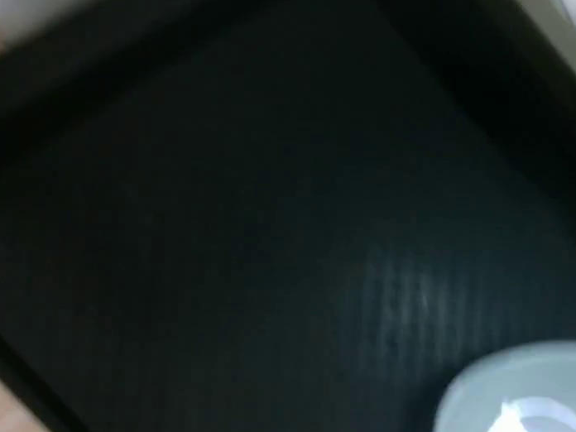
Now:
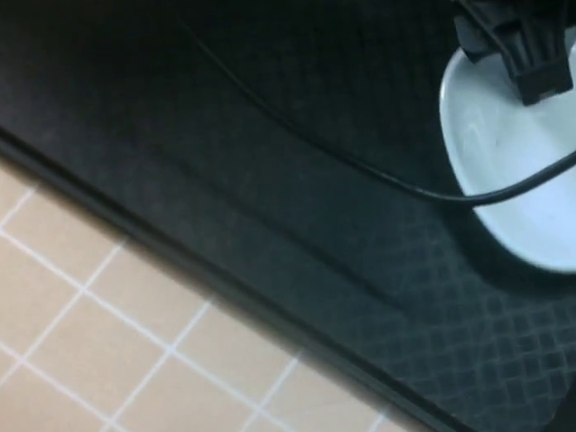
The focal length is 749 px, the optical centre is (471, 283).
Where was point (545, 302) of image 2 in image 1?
out of view
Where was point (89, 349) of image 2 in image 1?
out of view
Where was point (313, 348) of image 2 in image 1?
out of view
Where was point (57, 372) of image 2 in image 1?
out of view
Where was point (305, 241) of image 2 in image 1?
out of view
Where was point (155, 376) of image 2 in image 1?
out of view
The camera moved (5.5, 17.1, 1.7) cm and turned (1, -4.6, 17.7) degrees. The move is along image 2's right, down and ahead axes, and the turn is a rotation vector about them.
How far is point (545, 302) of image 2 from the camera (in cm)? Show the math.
Same point in image 1: out of view, so can't triangulate
Depth ≈ 37.8 cm
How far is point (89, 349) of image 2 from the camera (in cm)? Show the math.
Same point in image 1: out of view, so can't triangulate
Depth ≈ 34.0 cm
